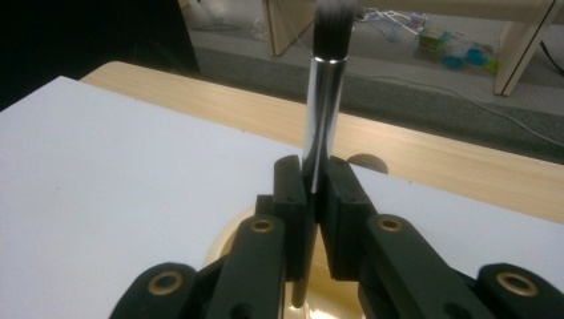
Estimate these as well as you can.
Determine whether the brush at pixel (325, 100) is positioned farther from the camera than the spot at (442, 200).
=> no
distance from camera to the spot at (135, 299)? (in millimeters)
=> ~52 mm
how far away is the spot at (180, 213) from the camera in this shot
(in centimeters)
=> ~29.6 cm
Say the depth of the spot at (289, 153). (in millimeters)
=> ~334 mm
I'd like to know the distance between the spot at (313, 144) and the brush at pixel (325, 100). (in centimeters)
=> ~1.4 cm
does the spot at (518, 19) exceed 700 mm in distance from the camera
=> yes
